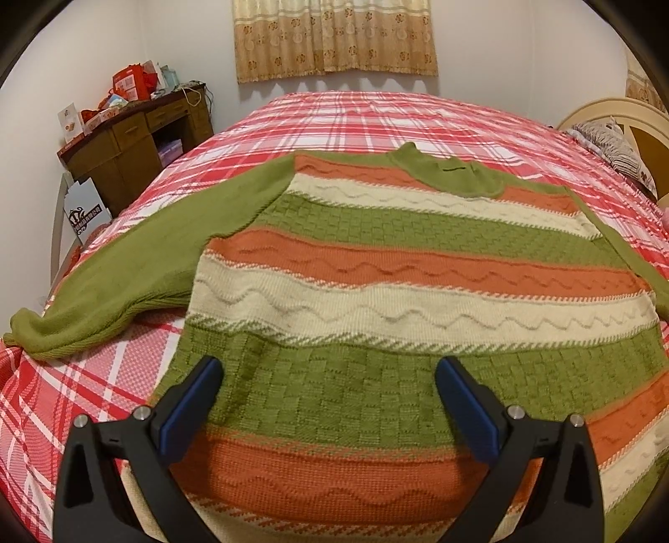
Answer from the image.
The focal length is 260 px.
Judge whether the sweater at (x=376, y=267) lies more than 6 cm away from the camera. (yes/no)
Yes.
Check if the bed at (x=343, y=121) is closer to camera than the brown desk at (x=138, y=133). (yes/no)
Yes.
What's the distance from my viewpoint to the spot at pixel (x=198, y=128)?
147.9 cm.
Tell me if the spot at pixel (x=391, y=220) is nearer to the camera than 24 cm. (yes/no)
Yes.
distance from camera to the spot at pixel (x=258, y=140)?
34.3 cm.
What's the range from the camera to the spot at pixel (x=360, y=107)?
53.6 cm.
